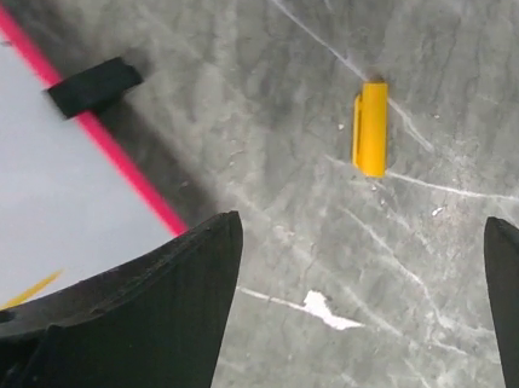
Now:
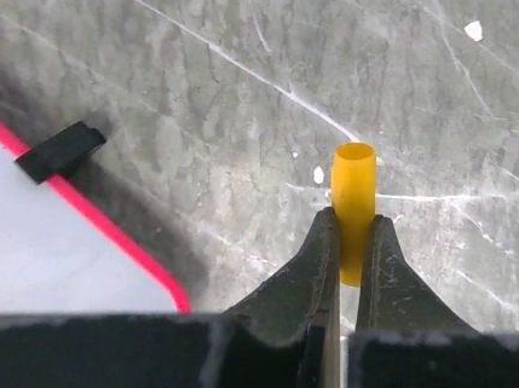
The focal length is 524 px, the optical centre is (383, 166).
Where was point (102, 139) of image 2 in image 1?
[138, 79]
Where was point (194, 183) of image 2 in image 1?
[229, 140]
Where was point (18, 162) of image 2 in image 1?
[49, 92]
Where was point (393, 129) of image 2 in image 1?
[450, 115]
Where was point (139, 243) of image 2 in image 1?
[163, 195]
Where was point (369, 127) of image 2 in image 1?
[424, 108]
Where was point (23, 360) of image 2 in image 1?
on the gripper
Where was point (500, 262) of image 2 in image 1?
out of view
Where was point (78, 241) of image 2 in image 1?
[100, 185]
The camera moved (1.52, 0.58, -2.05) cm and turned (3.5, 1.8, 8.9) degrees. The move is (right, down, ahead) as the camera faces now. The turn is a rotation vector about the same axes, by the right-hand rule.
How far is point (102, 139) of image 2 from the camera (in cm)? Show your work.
In image 1: (138, 79)
Lens distortion: small
Without the rotation = (138, 79) rotated by (-3.5, -1.8, -8.9) degrees = (111, 151)
Parallax in y = 151 − 139 = 12 px
Pixels from centre = 151 − 166 = -15 px
Depth = (focal length × move down − pixels from centre × move ahead) / parallax = (524 × 0.58 − (-15) × (-2.05)) / 12 = (303.92 − 30.75) / 12 = 273.17 / 12 = 22.8 cm
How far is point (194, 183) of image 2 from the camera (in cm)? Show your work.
In image 1: (229, 140)
Lens distortion: small
Without the rotation = (229, 140) rotated by (-3.5, -1.8, -8.9) degrees = (211, 197)
Parallax in x = 211 − 194 = 17 px
Pixels from centre = 211 − 383 = -172 px
Depth = (focal length × move right − pixels from centre × move ahead) / parallax = (524 × 1.52 − (-172) × (-2.05)) / 17 = (796.48 − 352.6) / 17 = 443.88 / 17 = 26.1 cm
